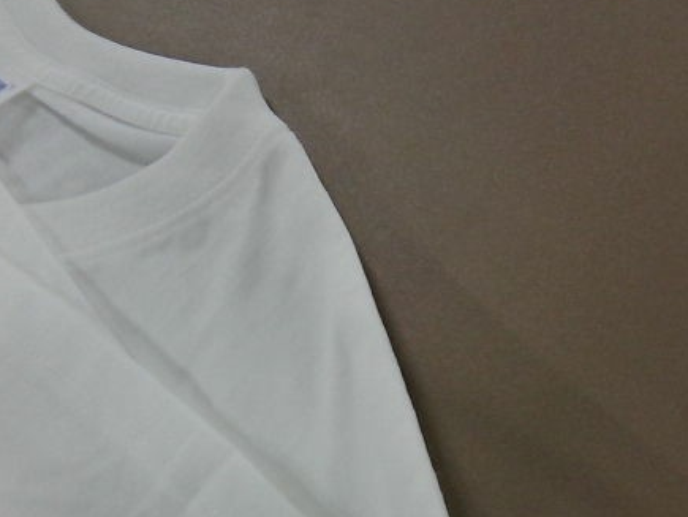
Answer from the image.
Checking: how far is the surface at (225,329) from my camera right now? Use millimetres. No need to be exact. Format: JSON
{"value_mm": 225}

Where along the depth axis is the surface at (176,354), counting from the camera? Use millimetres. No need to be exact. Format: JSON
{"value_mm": 225}

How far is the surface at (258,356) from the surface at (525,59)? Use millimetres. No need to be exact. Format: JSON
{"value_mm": 127}

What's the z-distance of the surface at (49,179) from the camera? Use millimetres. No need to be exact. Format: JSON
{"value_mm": 259}

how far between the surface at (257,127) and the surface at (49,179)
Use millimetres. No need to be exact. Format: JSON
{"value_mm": 74}

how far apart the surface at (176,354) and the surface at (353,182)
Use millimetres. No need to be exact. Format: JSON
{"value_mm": 76}

